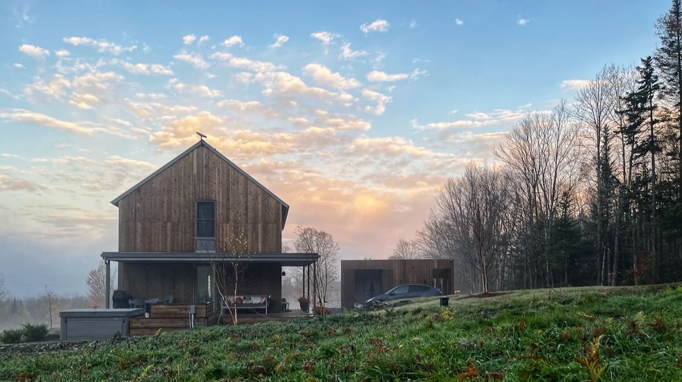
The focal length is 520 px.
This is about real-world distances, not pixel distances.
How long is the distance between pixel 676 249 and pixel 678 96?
7.82 metres

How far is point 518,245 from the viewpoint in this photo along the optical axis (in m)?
39.6

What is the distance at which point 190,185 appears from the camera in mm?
23183

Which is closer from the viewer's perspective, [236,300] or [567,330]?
[567,330]

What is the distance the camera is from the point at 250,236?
23.1m

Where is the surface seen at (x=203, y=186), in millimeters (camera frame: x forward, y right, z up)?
(23251, -6134, 203)

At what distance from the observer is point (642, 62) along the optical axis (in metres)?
30.1

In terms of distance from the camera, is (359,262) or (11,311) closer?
(359,262)

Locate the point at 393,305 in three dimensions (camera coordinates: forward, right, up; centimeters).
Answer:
(1787, 178, -393)

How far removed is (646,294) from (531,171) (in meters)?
29.3

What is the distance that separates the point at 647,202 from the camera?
28011 mm

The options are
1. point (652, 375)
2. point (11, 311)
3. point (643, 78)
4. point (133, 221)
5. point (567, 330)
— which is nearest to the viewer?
point (652, 375)

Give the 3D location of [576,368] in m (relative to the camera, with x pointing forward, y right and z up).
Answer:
(3.89, 1.74, -1.32)

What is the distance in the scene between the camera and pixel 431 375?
14.5ft

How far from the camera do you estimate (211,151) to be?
77.0ft

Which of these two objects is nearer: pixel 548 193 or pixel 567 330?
pixel 567 330

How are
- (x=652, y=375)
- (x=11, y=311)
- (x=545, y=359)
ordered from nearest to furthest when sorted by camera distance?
1. (x=652, y=375)
2. (x=545, y=359)
3. (x=11, y=311)

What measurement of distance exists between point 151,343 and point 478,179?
3727 cm

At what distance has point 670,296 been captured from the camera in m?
8.72

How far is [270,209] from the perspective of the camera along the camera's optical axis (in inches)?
926

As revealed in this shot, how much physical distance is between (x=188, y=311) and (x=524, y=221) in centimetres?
3019

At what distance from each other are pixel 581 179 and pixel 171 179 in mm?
28851

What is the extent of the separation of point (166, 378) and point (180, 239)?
17323 millimetres
